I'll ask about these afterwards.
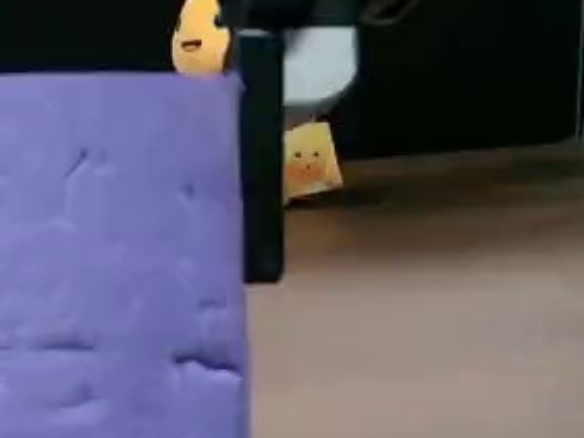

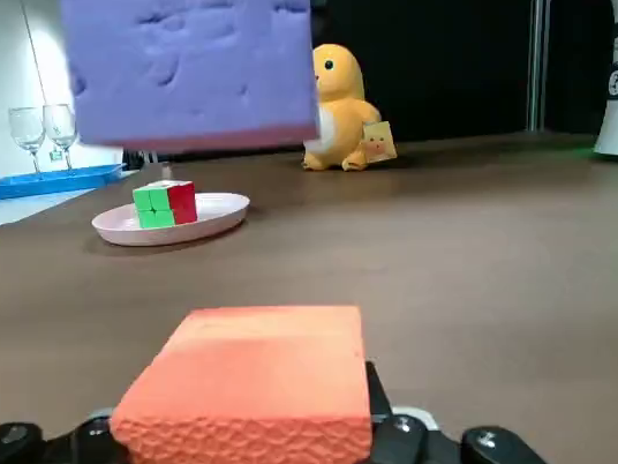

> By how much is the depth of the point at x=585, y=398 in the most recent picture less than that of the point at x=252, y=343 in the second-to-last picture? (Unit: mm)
229mm.
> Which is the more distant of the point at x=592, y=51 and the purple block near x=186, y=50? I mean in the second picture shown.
The point at x=592, y=51.
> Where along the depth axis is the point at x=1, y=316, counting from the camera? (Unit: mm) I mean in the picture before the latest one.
85mm.
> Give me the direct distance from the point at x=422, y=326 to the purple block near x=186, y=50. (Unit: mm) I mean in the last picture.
211mm.
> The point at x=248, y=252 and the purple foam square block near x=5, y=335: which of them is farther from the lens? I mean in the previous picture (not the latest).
The point at x=248, y=252.
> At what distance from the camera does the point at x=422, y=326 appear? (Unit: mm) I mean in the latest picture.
255mm.
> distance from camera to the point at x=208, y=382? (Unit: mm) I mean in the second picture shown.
105mm.
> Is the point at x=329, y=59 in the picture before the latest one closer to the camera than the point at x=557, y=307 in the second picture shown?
Yes.
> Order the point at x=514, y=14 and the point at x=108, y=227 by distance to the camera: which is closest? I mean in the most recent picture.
The point at x=108, y=227.
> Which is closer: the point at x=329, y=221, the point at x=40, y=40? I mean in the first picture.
The point at x=329, y=221.
